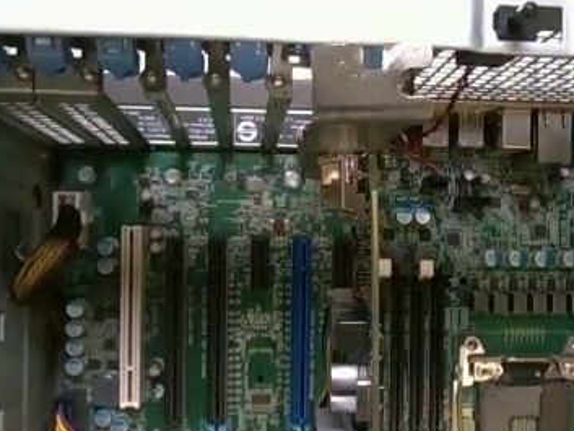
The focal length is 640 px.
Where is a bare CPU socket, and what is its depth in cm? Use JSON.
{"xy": [524, 425], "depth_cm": 32.7}
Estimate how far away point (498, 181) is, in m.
0.328
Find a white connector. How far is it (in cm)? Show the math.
Location: (130, 316)
Edges: (130, 407), (134, 227)
Span in the image = √((134 - 130)² + (407 - 227)²) = 180 px
True span ≈ 8.5 cm
Distance = focal length × true span / span in the image = 640 × 8.5 / 180 = 30.2 cm
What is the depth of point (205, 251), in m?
0.317
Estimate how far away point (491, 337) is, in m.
0.327
